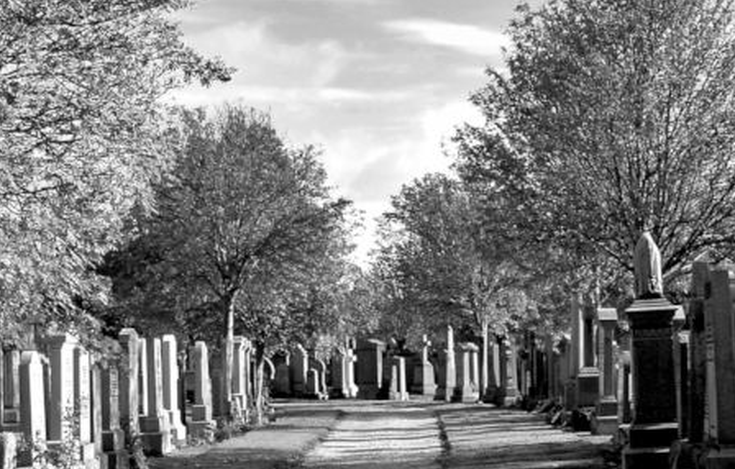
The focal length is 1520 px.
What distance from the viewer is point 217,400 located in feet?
128

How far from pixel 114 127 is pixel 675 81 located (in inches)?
588

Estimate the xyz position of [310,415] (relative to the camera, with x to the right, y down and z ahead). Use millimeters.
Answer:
(-1653, 5297, 44526)

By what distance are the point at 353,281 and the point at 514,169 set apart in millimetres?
21933

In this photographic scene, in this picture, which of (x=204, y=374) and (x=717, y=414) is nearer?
(x=717, y=414)

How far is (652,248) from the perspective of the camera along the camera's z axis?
21288mm

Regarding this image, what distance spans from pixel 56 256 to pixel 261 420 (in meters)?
20.9

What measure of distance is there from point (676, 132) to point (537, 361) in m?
13.3

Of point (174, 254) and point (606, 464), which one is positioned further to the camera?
point (174, 254)

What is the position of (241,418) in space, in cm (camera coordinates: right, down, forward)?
(-320, 471, 3896)

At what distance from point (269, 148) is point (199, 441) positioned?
18.0 metres

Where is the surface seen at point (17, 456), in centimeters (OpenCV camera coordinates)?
(-426, 271, 1865)

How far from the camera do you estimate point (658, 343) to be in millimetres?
19726

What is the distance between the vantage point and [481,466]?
2217 cm

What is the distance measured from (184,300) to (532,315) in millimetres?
24793

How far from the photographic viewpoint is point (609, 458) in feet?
69.6

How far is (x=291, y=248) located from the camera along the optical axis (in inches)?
1830

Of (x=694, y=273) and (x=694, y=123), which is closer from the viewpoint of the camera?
(x=694, y=273)

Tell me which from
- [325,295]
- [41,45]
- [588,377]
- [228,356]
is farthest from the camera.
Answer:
[325,295]

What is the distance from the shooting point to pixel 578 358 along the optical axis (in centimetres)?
3205

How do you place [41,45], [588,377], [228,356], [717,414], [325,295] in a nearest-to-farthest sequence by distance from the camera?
[717,414] → [41,45] → [588,377] → [228,356] → [325,295]

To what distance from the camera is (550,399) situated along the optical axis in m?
38.5

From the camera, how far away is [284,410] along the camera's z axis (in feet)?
161
